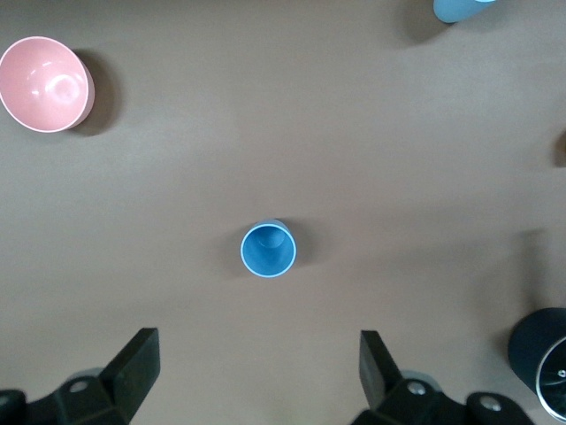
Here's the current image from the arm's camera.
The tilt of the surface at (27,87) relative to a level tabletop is 48°.
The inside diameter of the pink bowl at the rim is 124 millimetres.
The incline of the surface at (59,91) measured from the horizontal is 12°.
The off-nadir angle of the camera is 10°.
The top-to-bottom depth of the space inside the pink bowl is 43 millimetres.
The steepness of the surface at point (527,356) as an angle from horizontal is 82°.
